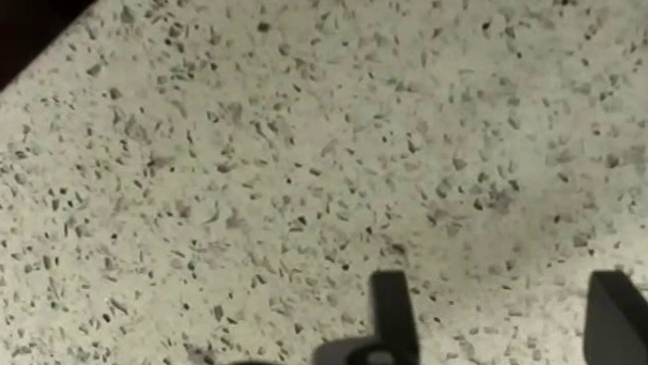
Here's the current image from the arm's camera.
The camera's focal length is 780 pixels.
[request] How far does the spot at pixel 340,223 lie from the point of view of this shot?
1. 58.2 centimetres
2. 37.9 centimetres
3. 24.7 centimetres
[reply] 3
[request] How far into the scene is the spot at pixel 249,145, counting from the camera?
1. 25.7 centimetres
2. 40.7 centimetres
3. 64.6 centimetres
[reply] 1
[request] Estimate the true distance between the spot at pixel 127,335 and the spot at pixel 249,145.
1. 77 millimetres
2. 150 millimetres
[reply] 1
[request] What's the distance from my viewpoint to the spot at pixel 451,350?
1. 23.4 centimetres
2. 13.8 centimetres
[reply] 1
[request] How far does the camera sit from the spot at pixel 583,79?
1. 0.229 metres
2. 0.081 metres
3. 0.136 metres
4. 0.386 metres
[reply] 1
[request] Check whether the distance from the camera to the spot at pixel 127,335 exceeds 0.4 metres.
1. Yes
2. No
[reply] 2
